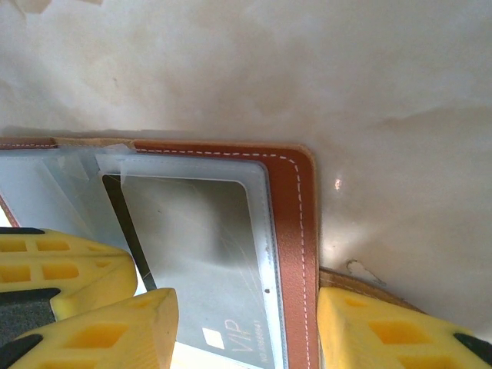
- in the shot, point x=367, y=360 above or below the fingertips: Below.
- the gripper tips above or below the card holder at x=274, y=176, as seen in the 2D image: Below.
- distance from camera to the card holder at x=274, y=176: 8.1 centimetres.
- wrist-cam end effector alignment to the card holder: Right: 0.7 centimetres, up: 4.0 centimetres.
